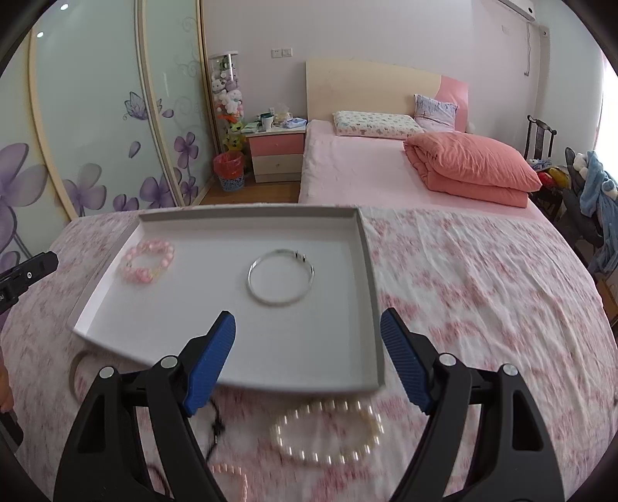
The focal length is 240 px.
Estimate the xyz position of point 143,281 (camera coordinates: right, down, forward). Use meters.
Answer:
(-0.200, 0.038, 0.238)

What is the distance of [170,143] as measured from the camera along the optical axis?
128.2 cm

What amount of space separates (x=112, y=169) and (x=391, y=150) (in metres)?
1.57

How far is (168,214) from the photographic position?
29.5 cm

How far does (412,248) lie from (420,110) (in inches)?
75.32

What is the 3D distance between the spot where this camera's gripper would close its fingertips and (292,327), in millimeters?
79

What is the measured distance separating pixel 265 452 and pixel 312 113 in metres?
2.08

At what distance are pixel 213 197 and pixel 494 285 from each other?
195.5 cm

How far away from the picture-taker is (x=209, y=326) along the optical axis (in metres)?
0.20

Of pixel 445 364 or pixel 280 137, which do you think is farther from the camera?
pixel 280 137

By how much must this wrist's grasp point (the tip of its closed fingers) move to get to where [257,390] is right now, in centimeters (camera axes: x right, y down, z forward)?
(-3.5, 5.6, 0.6)

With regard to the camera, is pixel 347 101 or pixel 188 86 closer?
pixel 188 86

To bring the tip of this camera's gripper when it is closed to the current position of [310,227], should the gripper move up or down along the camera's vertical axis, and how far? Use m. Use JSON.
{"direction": "up", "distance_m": 0.065}

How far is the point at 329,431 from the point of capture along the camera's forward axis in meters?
0.14

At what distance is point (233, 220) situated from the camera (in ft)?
0.97

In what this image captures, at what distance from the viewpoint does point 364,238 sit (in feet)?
0.80

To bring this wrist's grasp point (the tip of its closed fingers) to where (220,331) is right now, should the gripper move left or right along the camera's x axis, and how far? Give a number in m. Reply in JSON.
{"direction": "left", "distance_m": 0.039}

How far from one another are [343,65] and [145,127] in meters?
1.53

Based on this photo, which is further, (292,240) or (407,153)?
(407,153)

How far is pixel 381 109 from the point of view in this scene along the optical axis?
168.7 cm

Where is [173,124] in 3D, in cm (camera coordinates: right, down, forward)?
(-92.3, -86.2, 126.8)

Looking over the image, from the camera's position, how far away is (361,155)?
1.25 metres

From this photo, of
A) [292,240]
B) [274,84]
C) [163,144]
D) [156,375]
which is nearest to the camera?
[156,375]

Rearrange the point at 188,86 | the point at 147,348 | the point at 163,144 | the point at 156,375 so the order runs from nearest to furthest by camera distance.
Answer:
the point at 156,375 < the point at 147,348 < the point at 163,144 < the point at 188,86

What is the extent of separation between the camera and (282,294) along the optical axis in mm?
227

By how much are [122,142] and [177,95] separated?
0.65m

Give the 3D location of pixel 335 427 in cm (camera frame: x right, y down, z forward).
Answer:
(2.0, 12.8, 13.8)
